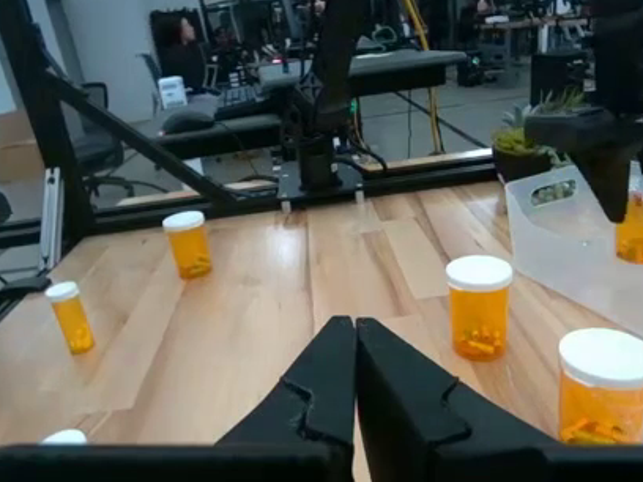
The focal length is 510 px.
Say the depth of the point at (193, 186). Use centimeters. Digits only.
74.0
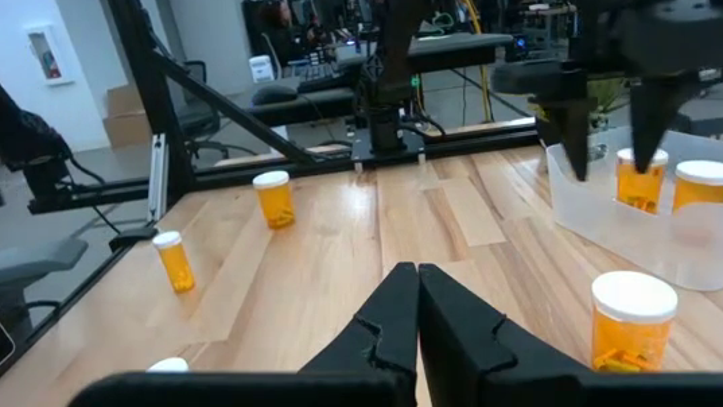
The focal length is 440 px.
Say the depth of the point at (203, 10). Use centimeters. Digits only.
480.4
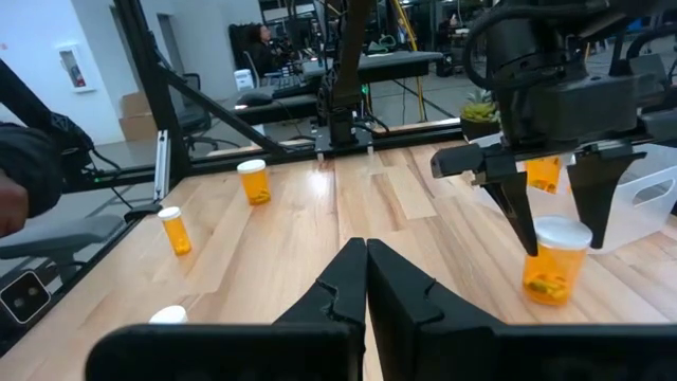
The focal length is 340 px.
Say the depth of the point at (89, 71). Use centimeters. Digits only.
432.8
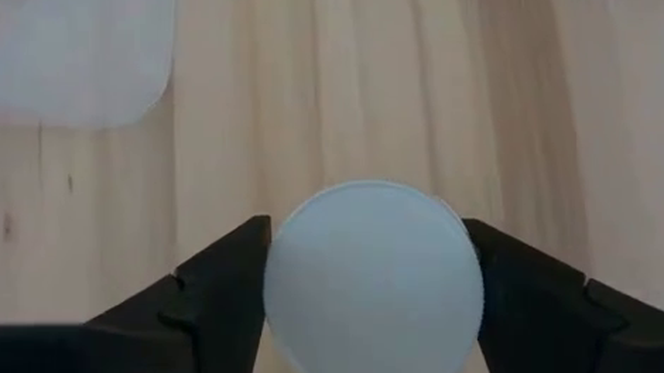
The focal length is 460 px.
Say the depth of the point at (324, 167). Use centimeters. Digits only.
16.2
